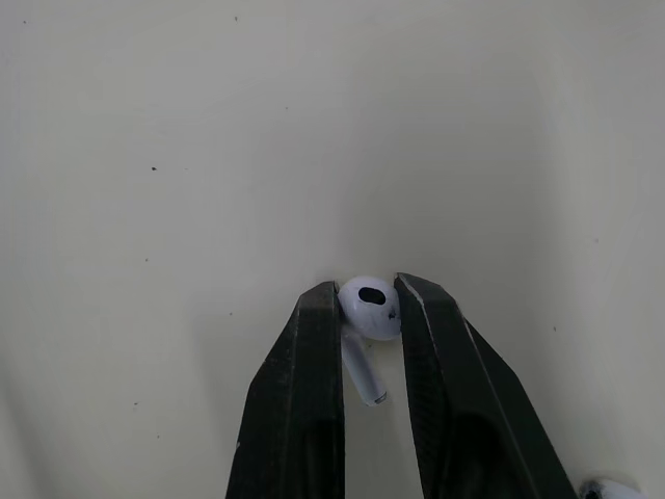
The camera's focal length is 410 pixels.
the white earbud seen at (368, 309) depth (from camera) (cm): 10
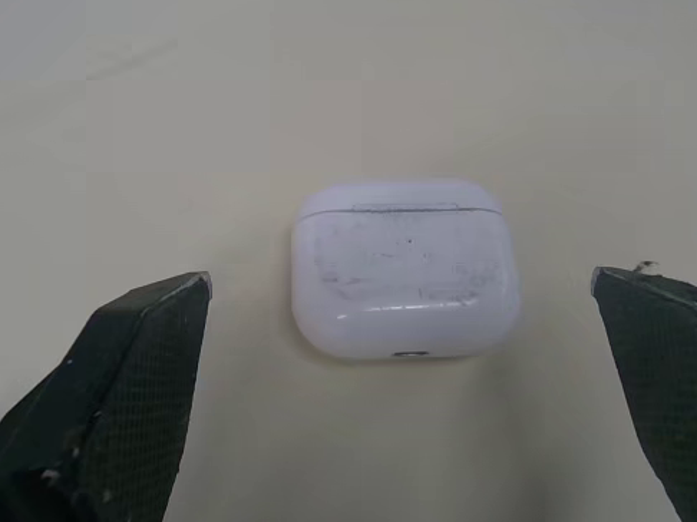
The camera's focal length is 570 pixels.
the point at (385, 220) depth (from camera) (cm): 12
